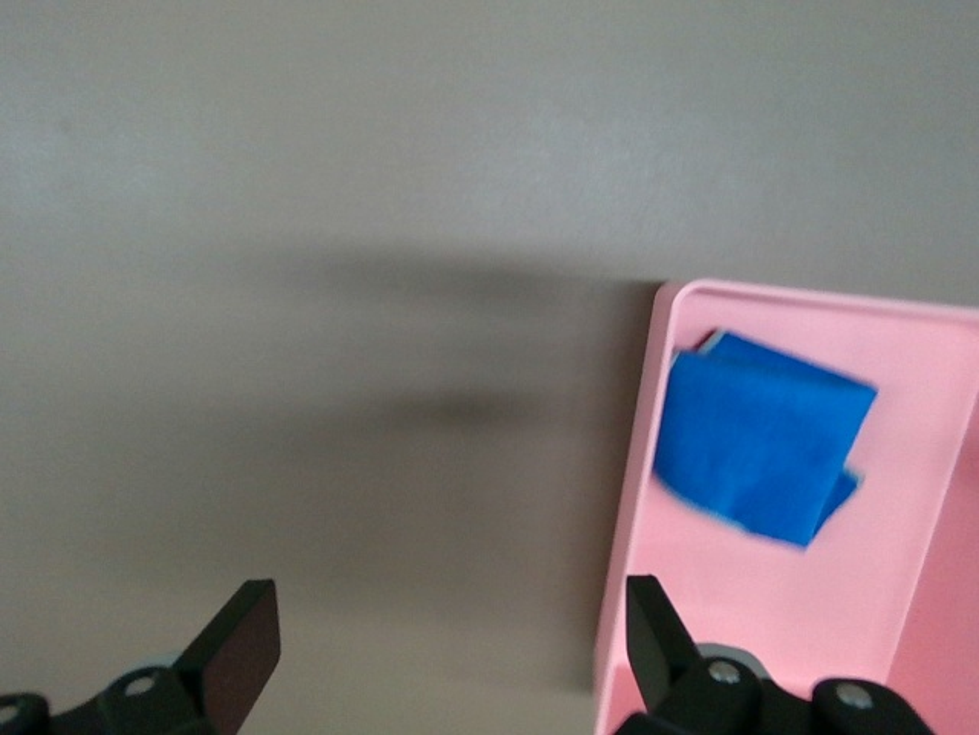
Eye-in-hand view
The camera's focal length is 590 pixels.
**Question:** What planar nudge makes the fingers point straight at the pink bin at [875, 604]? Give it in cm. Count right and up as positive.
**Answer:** [30.3, -14.9]

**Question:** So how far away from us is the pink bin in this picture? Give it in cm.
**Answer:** 44.4

